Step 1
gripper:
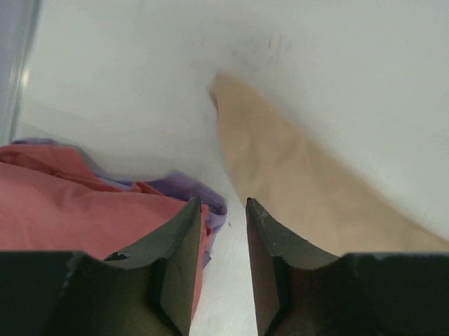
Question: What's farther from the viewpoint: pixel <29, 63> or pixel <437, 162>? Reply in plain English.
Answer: Pixel <29, 63> is further away.

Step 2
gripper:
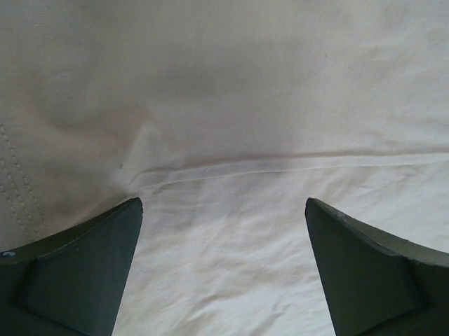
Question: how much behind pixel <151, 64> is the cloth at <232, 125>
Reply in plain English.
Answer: My estimate is 2.2cm.

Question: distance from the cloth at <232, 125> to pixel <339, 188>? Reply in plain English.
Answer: Approximately 8.7cm.

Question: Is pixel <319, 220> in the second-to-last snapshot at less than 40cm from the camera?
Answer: yes

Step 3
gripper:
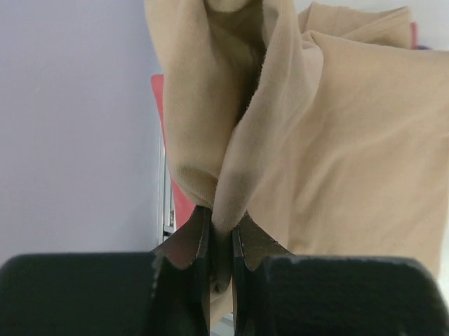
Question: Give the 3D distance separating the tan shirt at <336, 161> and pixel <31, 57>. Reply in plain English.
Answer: That's roughly 33.1cm.

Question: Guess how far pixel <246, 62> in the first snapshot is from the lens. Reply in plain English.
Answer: 29.4cm from the camera.

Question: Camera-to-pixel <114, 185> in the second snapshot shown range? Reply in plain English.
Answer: Looks like 15.3cm.

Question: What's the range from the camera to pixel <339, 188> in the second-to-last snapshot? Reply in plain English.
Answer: 18.0cm.

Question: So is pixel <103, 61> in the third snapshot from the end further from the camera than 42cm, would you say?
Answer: no

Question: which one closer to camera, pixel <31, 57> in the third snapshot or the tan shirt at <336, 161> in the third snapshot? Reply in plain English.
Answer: The nearer one is the tan shirt at <336, 161> in the third snapshot.

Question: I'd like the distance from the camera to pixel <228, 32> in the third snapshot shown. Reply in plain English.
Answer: The camera is 11.9cm from pixel <228, 32> in the third snapshot shown.

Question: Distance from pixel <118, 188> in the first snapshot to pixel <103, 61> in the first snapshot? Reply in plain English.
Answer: Just about 15.1cm.

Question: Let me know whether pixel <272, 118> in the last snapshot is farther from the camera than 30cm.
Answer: no

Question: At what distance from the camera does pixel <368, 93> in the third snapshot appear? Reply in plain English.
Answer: 23.6cm.

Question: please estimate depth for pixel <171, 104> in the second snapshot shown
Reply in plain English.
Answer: 13.6cm or so.

